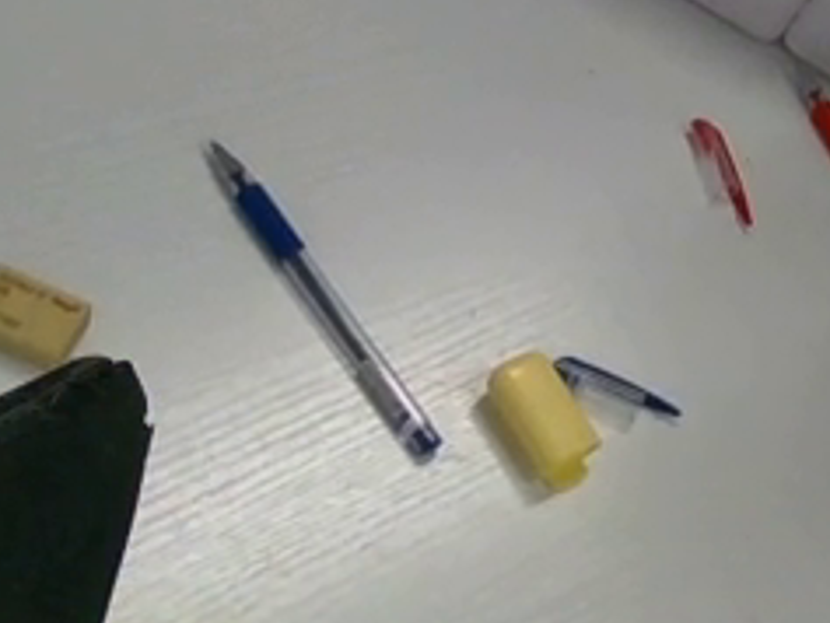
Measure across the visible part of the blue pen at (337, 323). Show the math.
Real size ≈ 13.5 cm
Edges: (209, 145), (432, 456)
Size in the image = √((432 - 209)² + (456 - 145)²) = 383 px
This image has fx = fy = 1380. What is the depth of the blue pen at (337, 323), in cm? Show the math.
Distance = focal length · real size / size in the image = 1380 · 13.5 / 383 = 48.6 cm
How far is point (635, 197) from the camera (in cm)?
53.5
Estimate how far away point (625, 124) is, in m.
0.554
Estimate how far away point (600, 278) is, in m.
0.508
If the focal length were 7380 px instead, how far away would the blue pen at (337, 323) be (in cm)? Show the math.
Distance = focal length · real size / size in the image = 7380 · 13.5 / 383 = 260.1 cm
